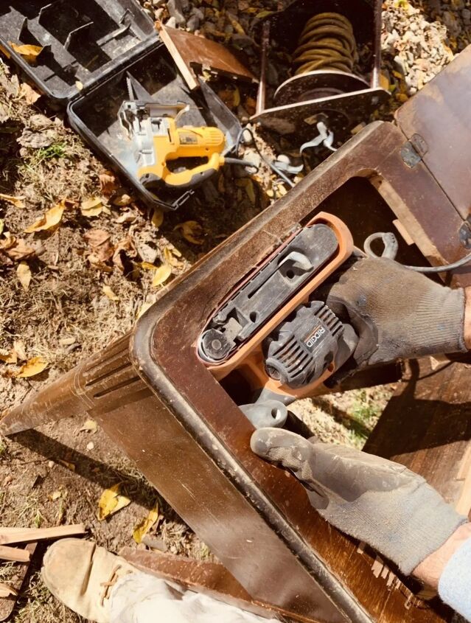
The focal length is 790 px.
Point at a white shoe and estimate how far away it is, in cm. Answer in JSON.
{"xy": [83, 576], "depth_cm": 139.0}
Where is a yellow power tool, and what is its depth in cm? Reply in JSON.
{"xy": [170, 144], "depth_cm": 144.1}
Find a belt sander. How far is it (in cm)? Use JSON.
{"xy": [282, 323], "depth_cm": 109.8}
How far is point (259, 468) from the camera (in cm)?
101.4
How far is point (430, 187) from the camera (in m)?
1.240
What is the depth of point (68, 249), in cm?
149.4
